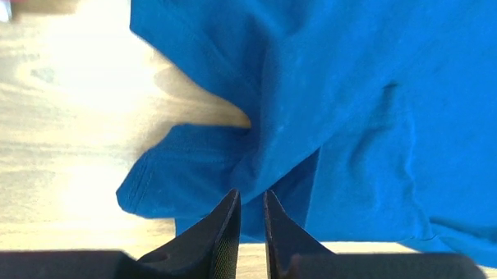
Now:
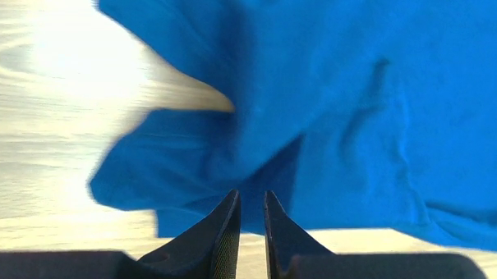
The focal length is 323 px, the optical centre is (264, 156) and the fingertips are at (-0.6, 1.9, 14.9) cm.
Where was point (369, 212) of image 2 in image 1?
[375, 226]
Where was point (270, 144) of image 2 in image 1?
[288, 160]
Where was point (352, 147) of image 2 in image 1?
[361, 163]
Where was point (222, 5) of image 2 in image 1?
[248, 31]
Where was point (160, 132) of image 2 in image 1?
[183, 145]
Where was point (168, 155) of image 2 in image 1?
[192, 167]
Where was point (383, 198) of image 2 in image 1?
[389, 213]
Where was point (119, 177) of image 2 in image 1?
[144, 187]
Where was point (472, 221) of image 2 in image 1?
[473, 237]
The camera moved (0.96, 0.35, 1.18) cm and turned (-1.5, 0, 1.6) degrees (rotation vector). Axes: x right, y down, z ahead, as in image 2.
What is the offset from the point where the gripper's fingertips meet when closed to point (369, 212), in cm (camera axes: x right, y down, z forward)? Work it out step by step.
In image 1: (375, 226)
Lens distortion: small
With the camera's turn undone = (375, 226) rotated by (1.5, 0, -1.6) degrees = (376, 214)
Shift in x = 376 - 369 = 7 px, too small to triangulate
Depth by eye ≈ 22.3 cm
Right of the camera = (x - centre x) · depth / focal length = (369 - 264) · 22.3 / 323 = 7.2 cm
Down from the camera = (y - centre y) · depth / focal length = (212 - 156) · 22.3 / 323 = 3.9 cm
Offset = (right, down, depth) - fingertips = (7.2, 3.9, 22.3) - (-0.6, 1.9, 14.9) = (7.8, 2.0, 7.4) cm
Between the fingers? no
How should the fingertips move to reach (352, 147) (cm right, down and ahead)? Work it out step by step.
In image 1: (361, 163)
Lens distortion: small
With the camera's turn undone = (361, 163) rotated by (1.5, 0, -1.6) degrees = (361, 152)
Shift in x = 361 - 352 = 9 px, too small to triangulate
Depth by eye ≈ 21.8 cm
Right of the camera = (x - centre x) · depth / focal length = (352 - 264) · 21.8 / 323 = 5.9 cm
Down from the camera = (y - centre y) · depth / focal length = (147 - 156) · 21.8 / 323 = -0.6 cm
Offset = (right, down, depth) - fingertips = (5.9, -0.6, 21.8) - (-0.6, 1.9, 14.9) = (6.5, -2.5, 6.9) cm
Between the fingers? no
